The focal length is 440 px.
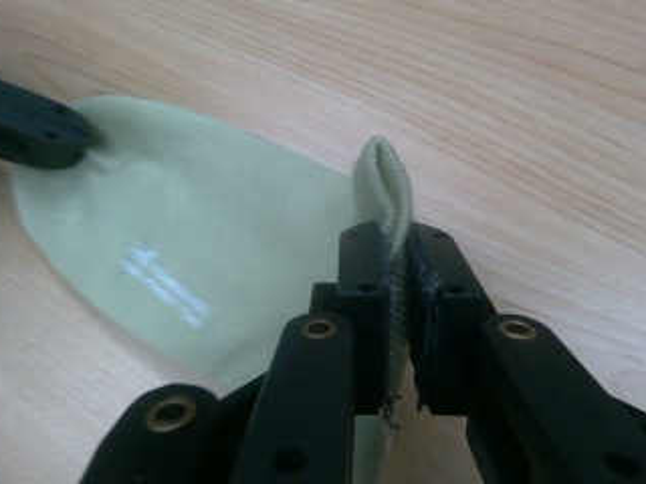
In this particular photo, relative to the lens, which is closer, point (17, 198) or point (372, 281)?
point (372, 281)

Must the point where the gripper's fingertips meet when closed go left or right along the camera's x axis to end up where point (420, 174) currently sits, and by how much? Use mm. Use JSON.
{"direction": "right", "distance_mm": 22}

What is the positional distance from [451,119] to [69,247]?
0.15 meters

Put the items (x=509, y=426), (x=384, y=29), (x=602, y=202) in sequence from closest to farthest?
(x=509, y=426), (x=602, y=202), (x=384, y=29)

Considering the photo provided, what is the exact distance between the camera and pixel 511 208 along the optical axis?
15.7 centimetres

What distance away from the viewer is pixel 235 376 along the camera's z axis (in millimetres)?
126

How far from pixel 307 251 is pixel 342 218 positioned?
1.8 cm

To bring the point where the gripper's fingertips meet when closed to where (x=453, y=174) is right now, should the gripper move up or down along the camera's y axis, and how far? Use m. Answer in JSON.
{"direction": "up", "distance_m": 0.032}

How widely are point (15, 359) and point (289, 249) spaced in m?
0.10

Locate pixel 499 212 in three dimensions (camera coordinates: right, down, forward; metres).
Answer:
(0.065, -0.011, 0.157)

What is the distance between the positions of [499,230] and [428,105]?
6.3cm

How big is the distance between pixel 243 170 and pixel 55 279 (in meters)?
0.08

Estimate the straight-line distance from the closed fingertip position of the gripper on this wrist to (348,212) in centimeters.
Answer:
5.0

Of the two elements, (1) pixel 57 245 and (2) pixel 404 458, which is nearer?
(2) pixel 404 458

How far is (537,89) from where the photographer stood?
0.18 metres

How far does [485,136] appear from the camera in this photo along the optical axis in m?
0.17

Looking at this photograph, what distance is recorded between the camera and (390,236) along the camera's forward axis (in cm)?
11.4

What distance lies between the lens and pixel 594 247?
0.486 ft

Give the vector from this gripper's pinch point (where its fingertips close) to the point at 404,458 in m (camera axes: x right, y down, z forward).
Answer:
(0.008, 0.057, 0.015)

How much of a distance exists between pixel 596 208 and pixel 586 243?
15 mm

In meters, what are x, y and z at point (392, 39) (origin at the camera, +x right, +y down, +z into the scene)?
(0.032, -0.094, 0.200)

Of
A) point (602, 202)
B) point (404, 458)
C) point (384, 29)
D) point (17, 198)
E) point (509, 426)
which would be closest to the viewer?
point (509, 426)

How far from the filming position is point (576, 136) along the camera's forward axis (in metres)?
0.17

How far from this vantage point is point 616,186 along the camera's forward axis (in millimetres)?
157

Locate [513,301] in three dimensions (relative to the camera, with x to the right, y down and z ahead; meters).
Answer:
(0.064, 0.020, 0.143)

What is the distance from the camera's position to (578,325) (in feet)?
0.45

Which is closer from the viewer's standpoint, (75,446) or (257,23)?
(75,446)
